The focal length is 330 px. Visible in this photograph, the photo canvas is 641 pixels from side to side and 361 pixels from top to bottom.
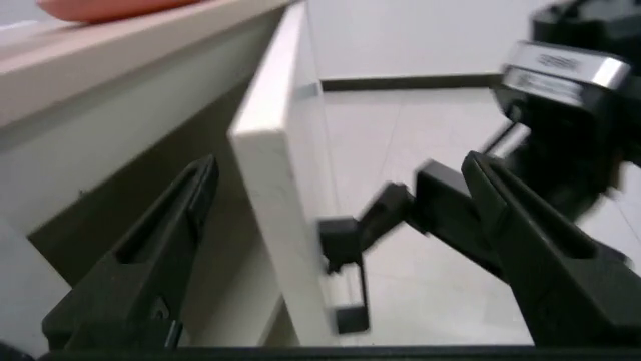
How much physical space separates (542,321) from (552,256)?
0.020 m

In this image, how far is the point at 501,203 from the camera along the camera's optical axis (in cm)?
10.1

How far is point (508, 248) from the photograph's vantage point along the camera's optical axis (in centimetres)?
10.0

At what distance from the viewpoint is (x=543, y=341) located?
8.5cm

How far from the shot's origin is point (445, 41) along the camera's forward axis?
5.059ft

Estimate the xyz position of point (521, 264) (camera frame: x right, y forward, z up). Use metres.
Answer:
(0.058, 0.093, -0.022)

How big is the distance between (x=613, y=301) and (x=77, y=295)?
11.4 cm

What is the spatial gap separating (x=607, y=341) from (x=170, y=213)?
0.109m

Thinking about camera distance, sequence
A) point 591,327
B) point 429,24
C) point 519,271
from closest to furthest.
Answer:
point 591,327, point 519,271, point 429,24

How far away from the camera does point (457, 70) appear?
62.86 inches

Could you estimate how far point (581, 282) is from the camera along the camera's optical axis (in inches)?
2.83

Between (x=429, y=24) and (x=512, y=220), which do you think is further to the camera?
(x=429, y=24)

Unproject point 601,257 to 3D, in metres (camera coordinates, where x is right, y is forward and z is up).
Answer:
(0.068, 0.078, -0.017)

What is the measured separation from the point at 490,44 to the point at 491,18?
0.115 metres

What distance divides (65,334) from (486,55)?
1862 mm

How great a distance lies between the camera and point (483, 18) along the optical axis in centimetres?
148.5

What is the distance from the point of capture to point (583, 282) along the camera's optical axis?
0.236 feet

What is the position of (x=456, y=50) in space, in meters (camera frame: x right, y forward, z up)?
(0.661, 1.558, 0.644)

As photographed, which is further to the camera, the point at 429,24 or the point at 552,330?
the point at 429,24

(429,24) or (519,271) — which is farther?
(429,24)

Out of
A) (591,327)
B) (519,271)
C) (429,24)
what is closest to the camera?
(591,327)

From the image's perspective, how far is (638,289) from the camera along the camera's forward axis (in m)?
0.070

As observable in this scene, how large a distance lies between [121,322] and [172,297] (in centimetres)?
2.3
